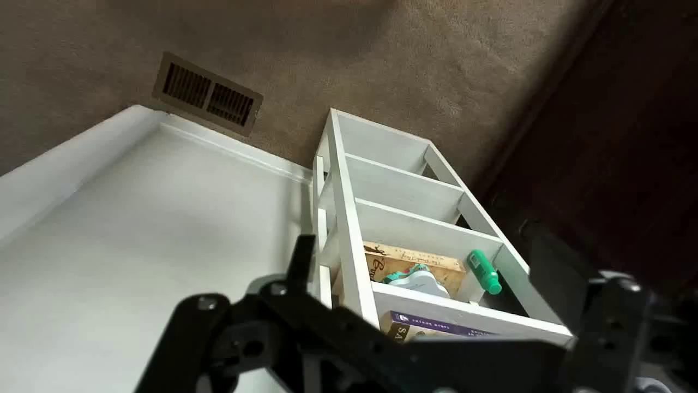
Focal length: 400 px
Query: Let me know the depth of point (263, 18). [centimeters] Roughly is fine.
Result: 75 centimeters
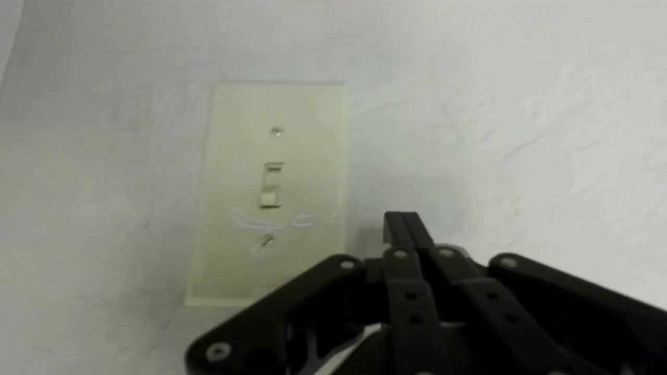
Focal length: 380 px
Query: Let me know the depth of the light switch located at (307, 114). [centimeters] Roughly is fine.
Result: 22 centimeters
